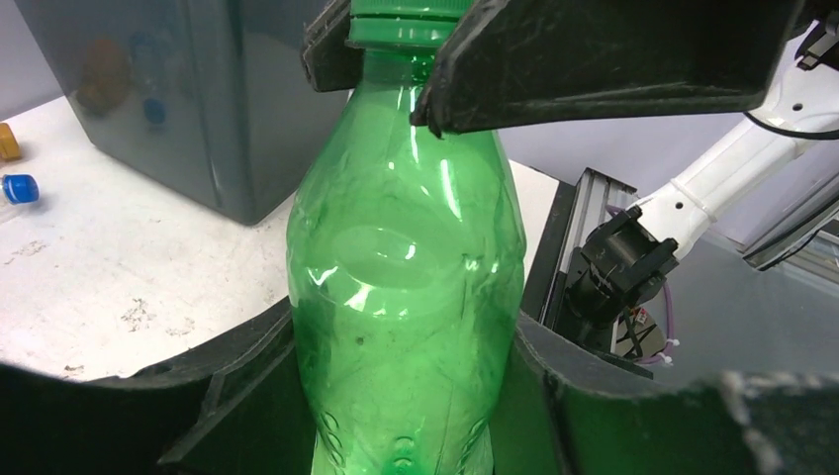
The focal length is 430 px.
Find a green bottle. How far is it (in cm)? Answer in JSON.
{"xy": [406, 256], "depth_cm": 8.2}
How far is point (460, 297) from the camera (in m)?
0.08
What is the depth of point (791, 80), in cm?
36.3
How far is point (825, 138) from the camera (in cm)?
35.2
